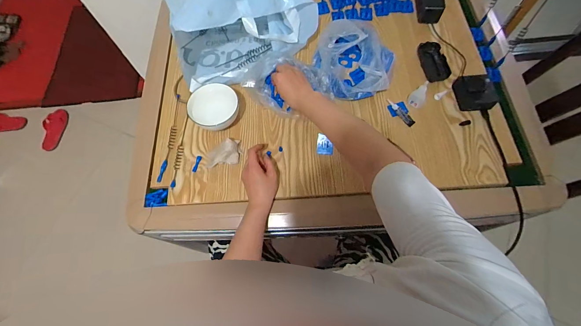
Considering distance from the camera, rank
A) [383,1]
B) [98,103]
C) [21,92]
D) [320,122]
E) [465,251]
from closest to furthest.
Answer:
[465,251] < [320,122] < [383,1] < [98,103] < [21,92]

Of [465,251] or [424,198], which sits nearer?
[465,251]

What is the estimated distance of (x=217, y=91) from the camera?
629 millimetres

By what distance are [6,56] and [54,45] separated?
0.295 metres

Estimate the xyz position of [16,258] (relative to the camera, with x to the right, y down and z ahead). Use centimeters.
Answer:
(-177.9, 62.2, 183.1)

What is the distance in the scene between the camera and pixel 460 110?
26.24 inches

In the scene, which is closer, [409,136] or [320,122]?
[320,122]

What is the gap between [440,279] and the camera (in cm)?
26.2

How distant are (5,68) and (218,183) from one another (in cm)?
244.1

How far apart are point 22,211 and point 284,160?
218.7cm

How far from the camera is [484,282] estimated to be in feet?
0.793

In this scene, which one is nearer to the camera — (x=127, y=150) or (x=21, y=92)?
(x=127, y=150)

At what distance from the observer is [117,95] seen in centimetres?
184.9

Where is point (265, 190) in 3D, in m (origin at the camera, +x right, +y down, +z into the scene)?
(-0.050, 0.053, 0.552)

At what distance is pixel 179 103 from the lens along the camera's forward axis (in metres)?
0.705

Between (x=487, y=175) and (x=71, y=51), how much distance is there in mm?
2306

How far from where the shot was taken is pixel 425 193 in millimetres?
354

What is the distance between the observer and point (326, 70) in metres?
0.654

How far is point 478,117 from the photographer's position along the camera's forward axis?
2.086 feet

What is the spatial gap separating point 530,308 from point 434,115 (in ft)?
1.651

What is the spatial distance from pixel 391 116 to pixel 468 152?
18.1 centimetres

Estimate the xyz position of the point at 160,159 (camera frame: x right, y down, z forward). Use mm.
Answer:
(-299, -9, 650)

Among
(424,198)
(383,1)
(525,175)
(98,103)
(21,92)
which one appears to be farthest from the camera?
(21,92)
